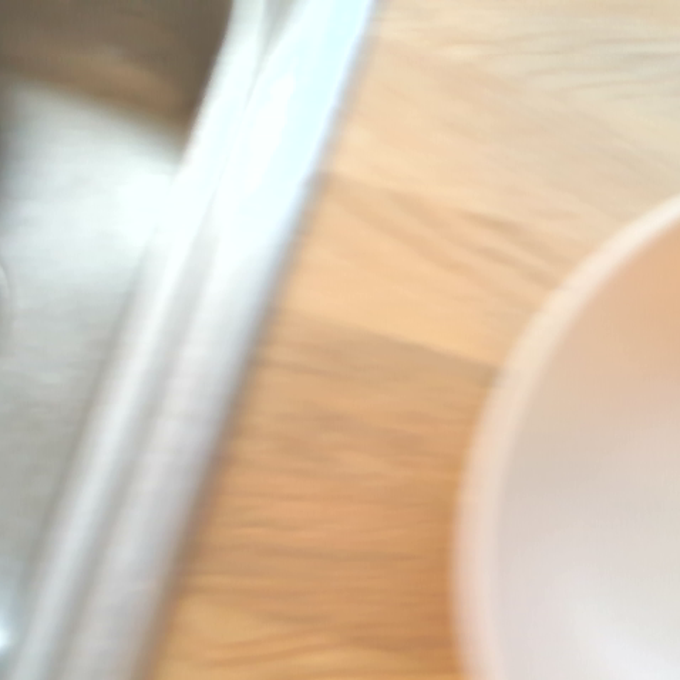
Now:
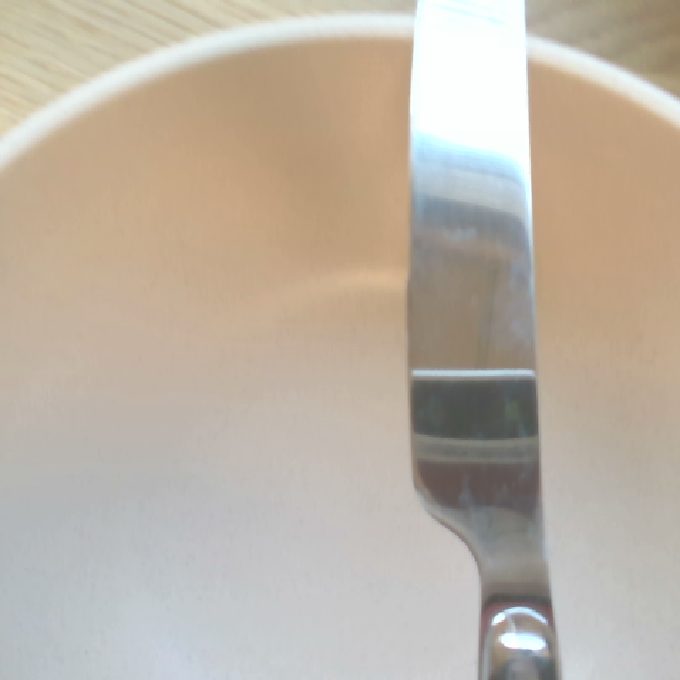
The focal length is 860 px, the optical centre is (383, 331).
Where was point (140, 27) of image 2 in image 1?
[553, 130]
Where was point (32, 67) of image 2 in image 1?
[467, 154]
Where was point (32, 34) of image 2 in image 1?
[469, 129]
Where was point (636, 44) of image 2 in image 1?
out of view
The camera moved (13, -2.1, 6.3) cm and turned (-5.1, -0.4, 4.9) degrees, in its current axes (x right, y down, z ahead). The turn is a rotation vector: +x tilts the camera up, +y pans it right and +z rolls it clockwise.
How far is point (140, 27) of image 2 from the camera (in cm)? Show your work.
Match in image 1: (553, 130)
Lens distortion: small
Corrected for the turn = (553, 130) rotated by (5.1, 0.4, -4.9) degrees = (542, 32)
Shift in x = 542 - 140 = 402 px
Pixels from centre = 542 - 383 = 159 px
Depth = (focal length * move right - pixels from centre * move ahead) / shift = (860 * 13 - 159 * 6.3) / 402 = (11180 - 1001.7) / 402 = 10178.3 / 402 = 25.3 cm
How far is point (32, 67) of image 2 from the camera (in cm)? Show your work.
Match in image 1: (467, 154)
Lens distortion: small
Corrected for the turn = (467, 154) rotated by (5.1, 0.4, -4.9) degrees = (456, 65)
Shift in x = 456 - 32 = 424 px
Pixels from centre = 456 - 383 = 73 px
Depth = (focal length * move right - pixels from centre * move ahead) / shift = (860 * 13 - 73 * 6.3) / 424 = (11180 - 459.9) / 424 = 10720.1 / 424 = 25.3 cm
